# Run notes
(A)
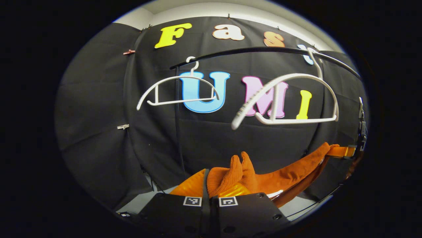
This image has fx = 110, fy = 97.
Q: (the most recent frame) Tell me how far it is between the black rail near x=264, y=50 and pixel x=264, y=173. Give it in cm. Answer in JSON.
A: {"answer_cm": 95.3}
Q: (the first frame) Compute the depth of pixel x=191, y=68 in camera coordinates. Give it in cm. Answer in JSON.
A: {"answer_cm": 63.9}
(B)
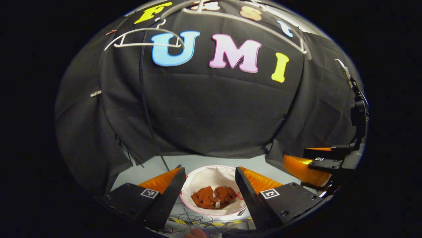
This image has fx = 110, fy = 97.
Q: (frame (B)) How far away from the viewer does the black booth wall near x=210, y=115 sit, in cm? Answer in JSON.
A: {"answer_cm": 78.3}
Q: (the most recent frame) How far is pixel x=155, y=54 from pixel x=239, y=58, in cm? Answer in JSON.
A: {"answer_cm": 55.9}
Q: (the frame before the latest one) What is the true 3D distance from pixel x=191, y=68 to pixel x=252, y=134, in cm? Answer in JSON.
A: {"answer_cm": 67.1}
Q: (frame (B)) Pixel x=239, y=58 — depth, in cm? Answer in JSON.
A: {"answer_cm": 55.9}
